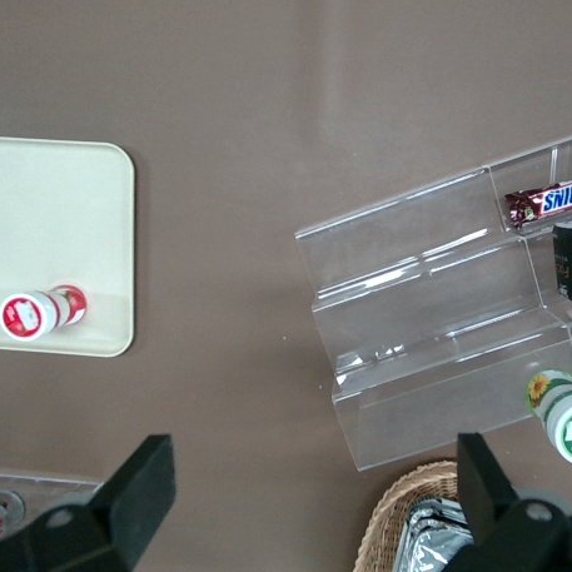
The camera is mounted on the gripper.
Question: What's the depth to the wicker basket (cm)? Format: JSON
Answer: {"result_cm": 59.3}

